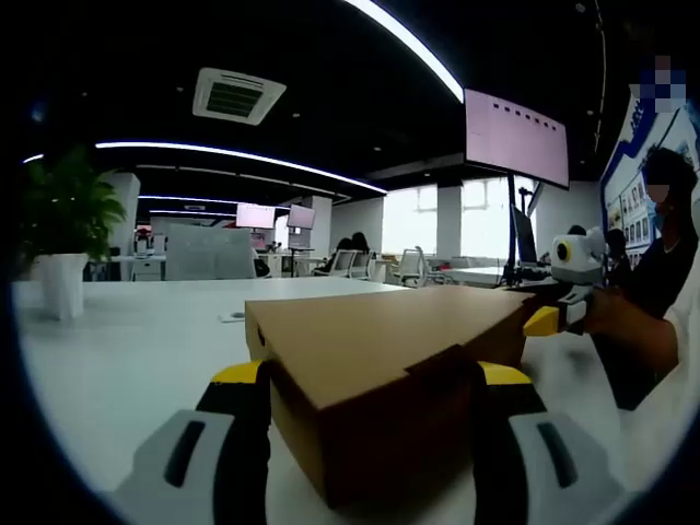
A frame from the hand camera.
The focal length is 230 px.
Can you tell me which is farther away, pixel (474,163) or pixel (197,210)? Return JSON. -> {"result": "pixel (197,210)"}
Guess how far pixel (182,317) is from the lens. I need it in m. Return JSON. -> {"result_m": 0.34}
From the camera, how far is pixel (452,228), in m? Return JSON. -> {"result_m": 4.91}
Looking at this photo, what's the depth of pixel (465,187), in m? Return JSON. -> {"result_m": 4.74}
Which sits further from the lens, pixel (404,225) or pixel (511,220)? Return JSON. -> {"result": "pixel (404,225)"}
